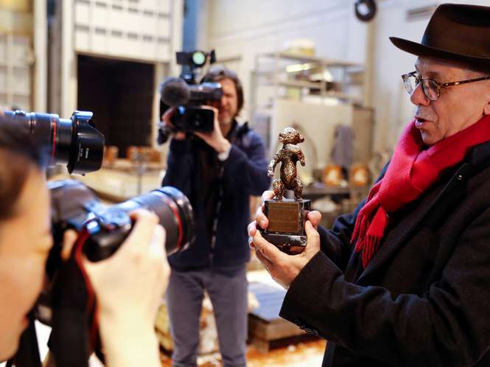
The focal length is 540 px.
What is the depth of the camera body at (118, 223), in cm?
73.8
